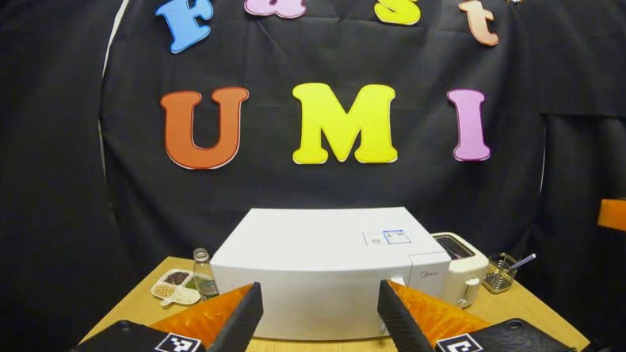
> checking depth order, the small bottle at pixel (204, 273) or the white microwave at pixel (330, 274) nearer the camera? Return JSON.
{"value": "white microwave"}
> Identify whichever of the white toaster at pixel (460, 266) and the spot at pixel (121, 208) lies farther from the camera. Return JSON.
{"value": "spot at pixel (121, 208)"}
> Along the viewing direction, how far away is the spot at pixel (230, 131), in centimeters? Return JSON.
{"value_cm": 81.0}
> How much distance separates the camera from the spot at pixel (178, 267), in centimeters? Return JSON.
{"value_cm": 71.3}
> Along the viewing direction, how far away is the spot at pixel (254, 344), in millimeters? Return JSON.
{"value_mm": 428}
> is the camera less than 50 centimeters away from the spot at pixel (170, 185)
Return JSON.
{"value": false}
